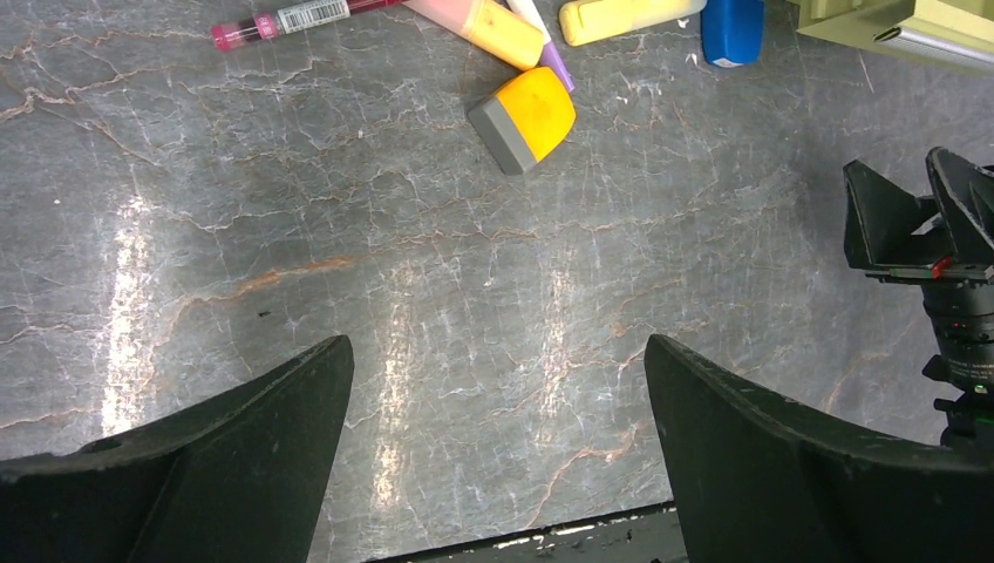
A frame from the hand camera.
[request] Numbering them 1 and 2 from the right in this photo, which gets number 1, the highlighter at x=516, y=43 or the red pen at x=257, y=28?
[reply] the highlighter
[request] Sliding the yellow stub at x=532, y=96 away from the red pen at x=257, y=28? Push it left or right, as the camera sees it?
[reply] right
